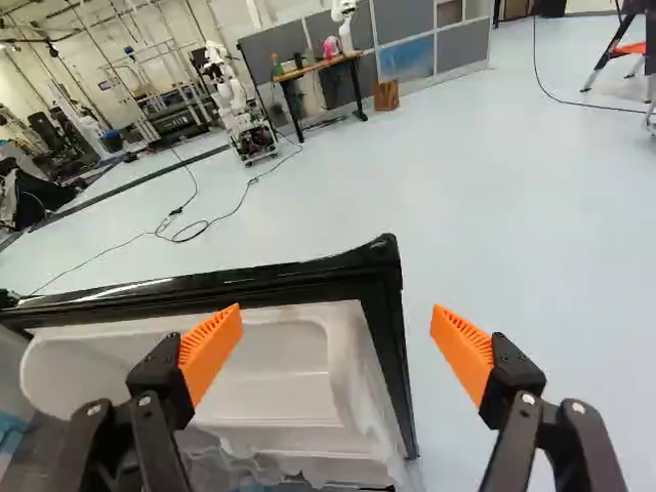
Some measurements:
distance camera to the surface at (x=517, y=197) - 147 centimeters
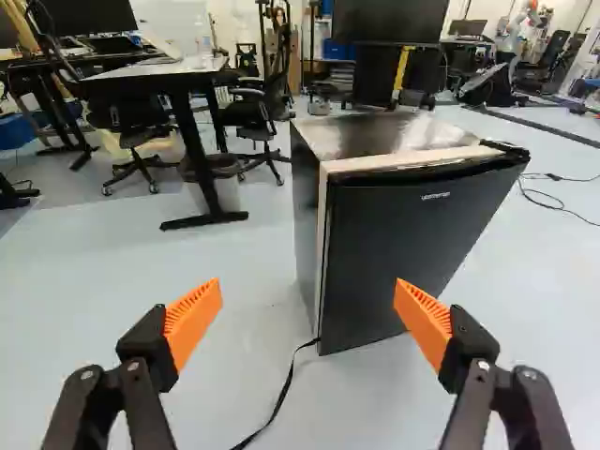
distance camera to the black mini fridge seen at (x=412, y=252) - 59 centimeters
